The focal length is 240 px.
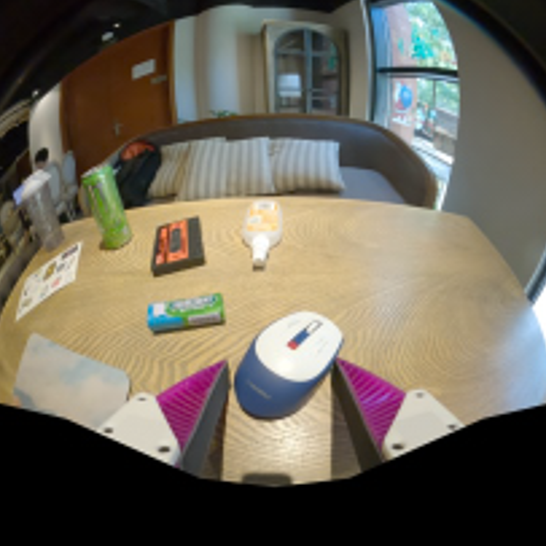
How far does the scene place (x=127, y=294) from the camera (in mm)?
274

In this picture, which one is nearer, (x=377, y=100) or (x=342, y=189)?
(x=342, y=189)

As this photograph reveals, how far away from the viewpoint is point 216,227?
15.08 inches

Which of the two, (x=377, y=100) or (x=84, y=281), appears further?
(x=377, y=100)

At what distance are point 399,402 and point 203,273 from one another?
10.60 inches

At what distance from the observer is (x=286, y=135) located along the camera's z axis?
1.151 m

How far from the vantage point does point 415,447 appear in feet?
0.174

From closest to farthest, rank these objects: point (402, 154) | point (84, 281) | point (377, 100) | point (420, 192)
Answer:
1. point (84, 281)
2. point (420, 192)
3. point (402, 154)
4. point (377, 100)

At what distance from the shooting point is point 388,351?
0.689 feet

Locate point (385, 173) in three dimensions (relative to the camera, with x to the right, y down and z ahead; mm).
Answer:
(598, -529, 1065)

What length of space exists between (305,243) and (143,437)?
31.6 centimetres

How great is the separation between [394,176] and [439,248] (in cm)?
86.5

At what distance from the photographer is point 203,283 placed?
28.7cm

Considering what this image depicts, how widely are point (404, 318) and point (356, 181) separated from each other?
95.2 cm

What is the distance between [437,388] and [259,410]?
17.6 centimetres

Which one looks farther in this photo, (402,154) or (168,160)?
(168,160)

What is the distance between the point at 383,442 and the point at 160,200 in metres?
1.245

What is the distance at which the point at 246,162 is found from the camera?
1018 millimetres

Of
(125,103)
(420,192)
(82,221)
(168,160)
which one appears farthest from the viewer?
(125,103)

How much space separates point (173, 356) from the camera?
0.212 m

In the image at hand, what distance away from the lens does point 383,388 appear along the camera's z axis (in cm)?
10.6

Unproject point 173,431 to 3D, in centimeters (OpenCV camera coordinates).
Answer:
(-4.0, 6.4, 7.2)

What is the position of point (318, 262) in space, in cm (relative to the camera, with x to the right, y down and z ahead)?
(6.1, -1.5, 31.2)
